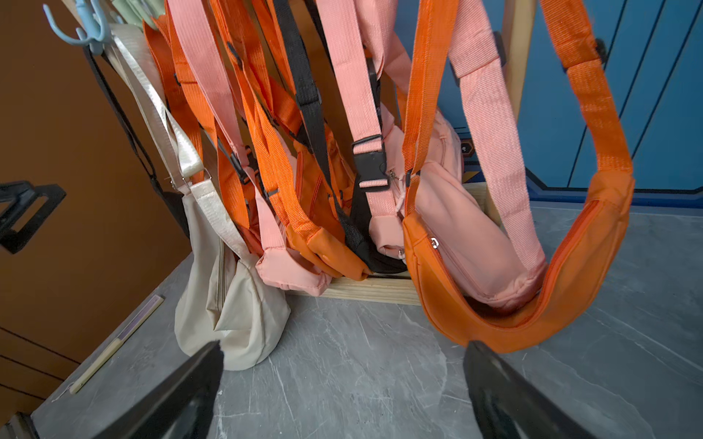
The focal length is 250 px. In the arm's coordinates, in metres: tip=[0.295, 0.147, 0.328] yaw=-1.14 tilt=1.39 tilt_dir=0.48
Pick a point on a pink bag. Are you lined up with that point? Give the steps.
Pink bag: pixel (475, 258)
Where the gripper would land if lowered vertically: below the picture
Offset right in the picture ≈ 0.123 m
Offset up in the picture ≈ 0.182 m
Picture right, in the arm's axes = (cos(yaw), sin(yaw)) = (cos(-1.14), sin(-1.14)) = (0.418, -0.909)
Picture up, in the arm's axes = (-sin(yaw), cos(yaw)) = (0.909, 0.418)
Move = offset right × picture right + offset up × picture up = 0.123 × (0.418, -0.909) + 0.182 × (0.909, 0.418) = (0.217, -0.036) m
New position = tip + move = (0.295, 0.147) + (0.217, -0.036) = (0.512, 0.111) m
Length of the move = √(0.217² + (-0.036)²) = 0.220 m
Lined up (within 0.02 m)? 0.220 ≥ 0.02, so no
